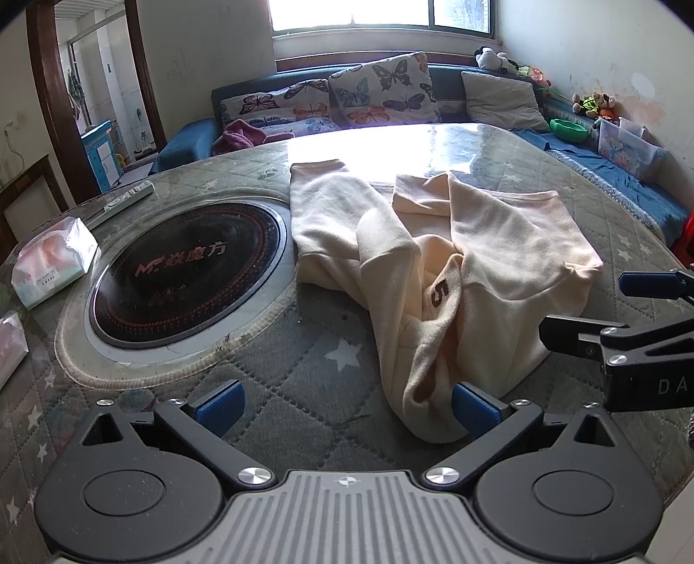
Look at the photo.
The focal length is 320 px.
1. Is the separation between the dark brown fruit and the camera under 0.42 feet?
No dark brown fruit visible.
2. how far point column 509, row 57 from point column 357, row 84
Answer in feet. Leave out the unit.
5.8
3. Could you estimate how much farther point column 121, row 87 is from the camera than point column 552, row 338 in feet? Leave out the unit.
7.9
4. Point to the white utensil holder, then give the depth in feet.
Not in view.
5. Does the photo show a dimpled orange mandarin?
No.
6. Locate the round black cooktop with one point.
column 187, row 273
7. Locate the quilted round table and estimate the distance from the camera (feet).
column 304, row 373, 0.7 feet
